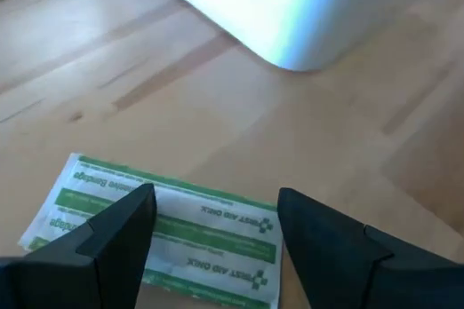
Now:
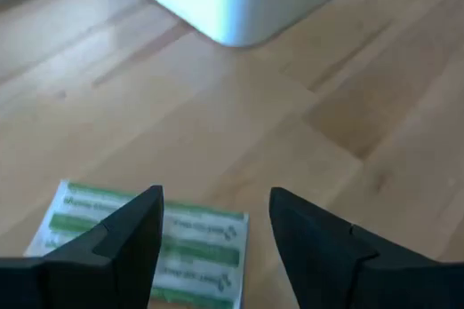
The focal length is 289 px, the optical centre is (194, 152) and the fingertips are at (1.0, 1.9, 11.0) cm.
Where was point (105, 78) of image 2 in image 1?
[129, 98]
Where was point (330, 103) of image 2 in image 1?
[409, 152]
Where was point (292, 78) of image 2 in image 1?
[362, 115]
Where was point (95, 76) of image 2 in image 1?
[117, 95]
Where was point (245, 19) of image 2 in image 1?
[310, 44]
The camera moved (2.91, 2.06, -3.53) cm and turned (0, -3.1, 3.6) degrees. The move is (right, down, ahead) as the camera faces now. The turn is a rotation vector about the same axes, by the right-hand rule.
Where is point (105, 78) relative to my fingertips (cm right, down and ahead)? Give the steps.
In image 1: (129, 98)
Lens distortion: small
Without the rotation = (129, 98) rotated by (0, 3.1, -3.6) degrees = (142, 102)
Shift in x = 142 - 105 = 37 px
Pixels from centre = 142 - 194 = -52 px
Depth = (focal length × move right - pixels from centre × move ahead) / shift = (289 × 2.91 - (-52) × (-3.53)) / 37 = (840.99 - 183.56) / 37 = 657.43 / 37 = 17.8 cm
Right of the camera = (x - centre x) × depth / focal length = (105 - 194) × 17.8 / 289 = -5.5 cm
Down from the camera = (y - centre y) × depth / focal length = (78 - 152) × 17.8 / 289 = -4.6 cm
Offset = (right, down, depth) - fingertips = (-5.5, -4.6, 17.8) - (1.0, 1.9, 11.0) = (-6.5, -6.5, 6.8) cm
Between the fingers? no
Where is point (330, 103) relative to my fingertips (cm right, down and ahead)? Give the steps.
In image 1: (409, 152)
Lens distortion: small
Without the rotation = (409, 152) rotated by (0, 3.1, -3.6) degrees = (434, 137)
Shift in x = 434 - 330 = 104 px
Pixels from centre = 434 - 194 = 240 px
Depth = (focal length × move right - pixels from centre × move ahead) / shift = (289 × 2.91 - 240 × (-3.53)) / 104 = (840.99 - (-847.2)) / 104 = 1688.19 / 104 = 16.2 cm
Right of the camera = (x - centre x) × depth / focal length = (330 - 194) × 16.2 / 289 = 7.6 cm
Down from the camera = (y - centre y) × depth / focal length = (103 - 152) × 16.2 / 289 = -2.7 cm
Offset = (right, down, depth) - fingertips = (7.6, -2.7, 16.2) - (1.0, 1.9, 11.0) = (6.6, -4.6, 5.2) cm
Between the fingers? no
